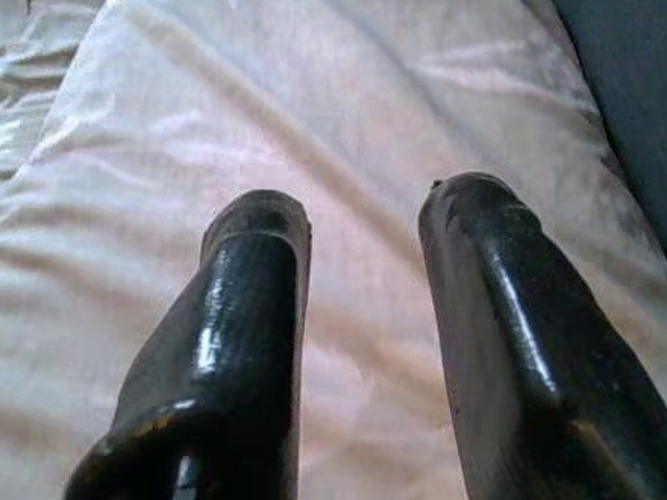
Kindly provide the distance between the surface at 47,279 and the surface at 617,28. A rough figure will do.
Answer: 0.36 metres
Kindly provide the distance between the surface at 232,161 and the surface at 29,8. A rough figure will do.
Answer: 0.55 metres
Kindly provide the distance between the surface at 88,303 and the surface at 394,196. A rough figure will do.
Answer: 0.14 metres
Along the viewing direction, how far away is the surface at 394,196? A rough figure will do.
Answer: 0.29 metres
